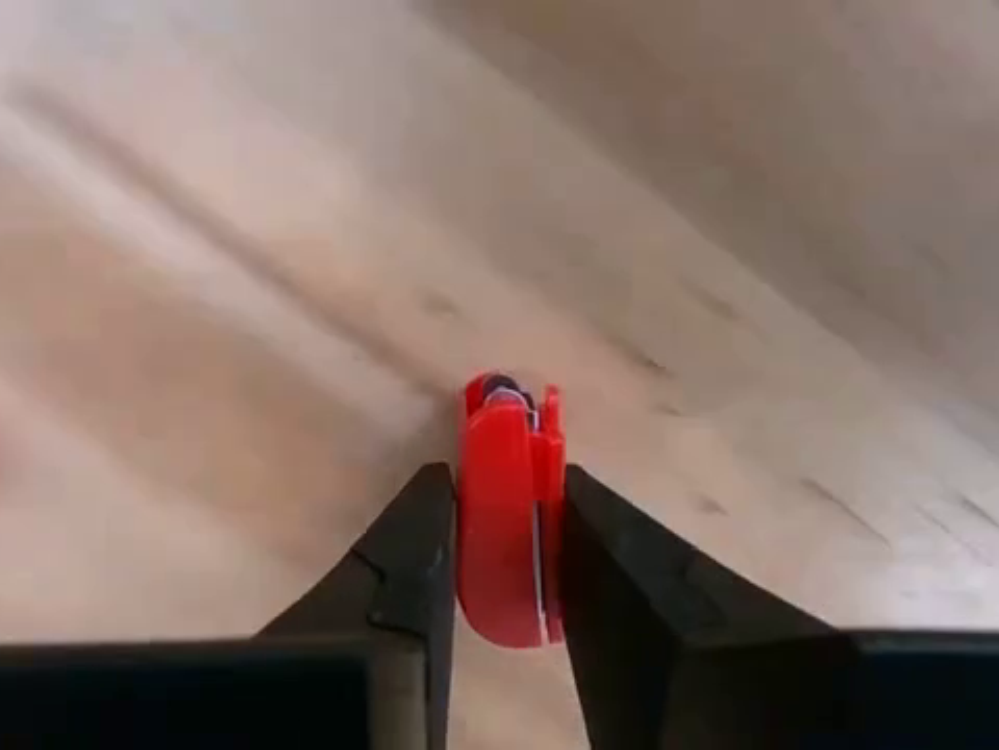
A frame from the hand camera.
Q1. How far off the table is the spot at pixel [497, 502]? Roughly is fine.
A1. 1 inch

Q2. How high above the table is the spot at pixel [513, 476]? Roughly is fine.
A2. 1 inch

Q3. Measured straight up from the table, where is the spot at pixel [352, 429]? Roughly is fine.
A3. 0 inches

